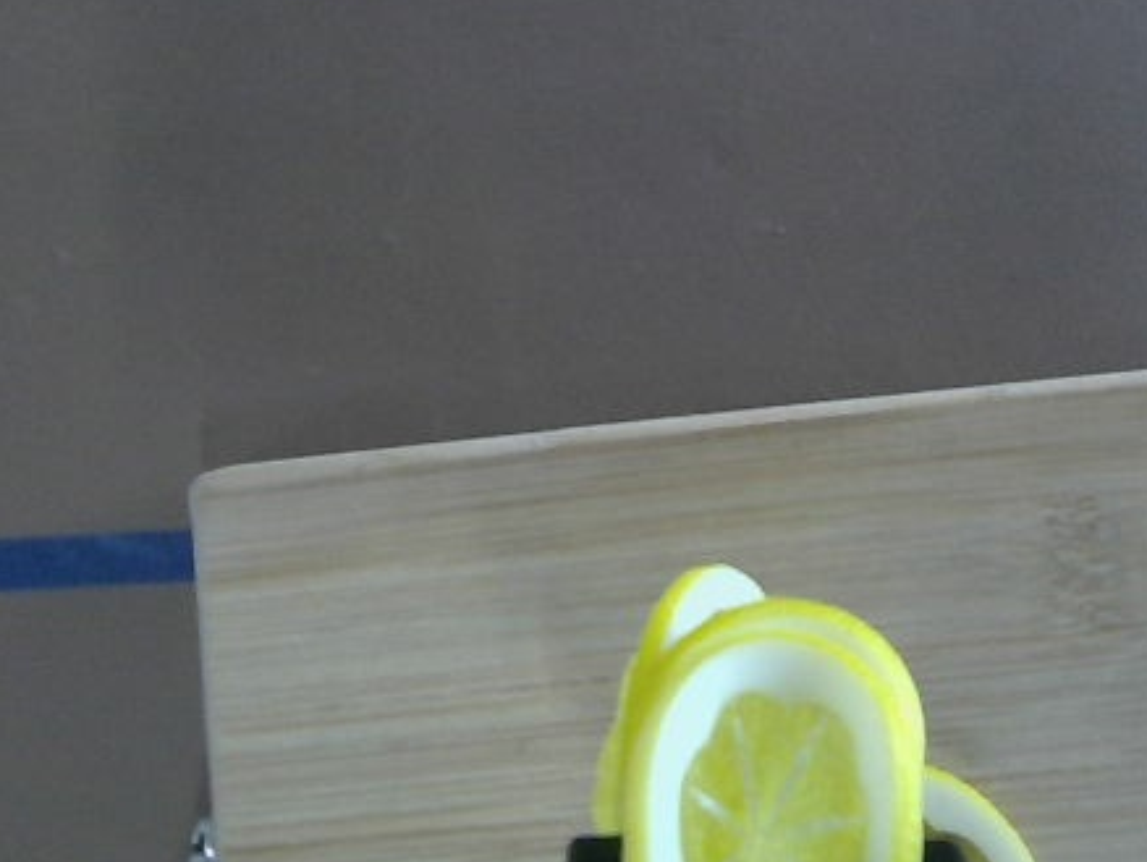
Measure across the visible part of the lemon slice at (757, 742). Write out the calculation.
Physical size ≈ 3.3 cm
Endpoints: (632, 742), (920, 742)
Apparent size = 920 - 632 = 288 px
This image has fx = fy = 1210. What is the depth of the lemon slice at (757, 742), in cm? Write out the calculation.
Distance = focal length · physical size / apparent size = 1210 · 3.3 / 288 = 13.9 cm
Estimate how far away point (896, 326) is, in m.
0.234
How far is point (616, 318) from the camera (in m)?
0.236
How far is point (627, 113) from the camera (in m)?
0.240
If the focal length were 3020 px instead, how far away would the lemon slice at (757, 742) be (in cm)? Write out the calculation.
Distance = focal length · physical size / apparent size = 3020 · 3.3 / 288 = 34.6 cm
